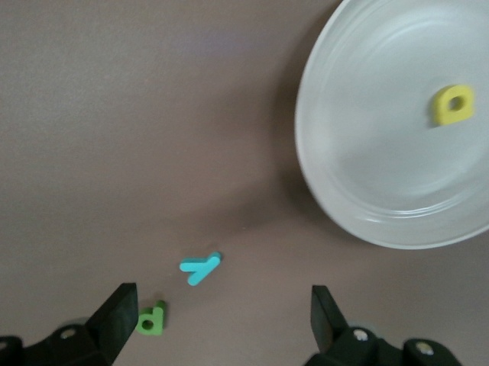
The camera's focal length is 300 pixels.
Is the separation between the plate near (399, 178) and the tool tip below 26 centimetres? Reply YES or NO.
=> YES
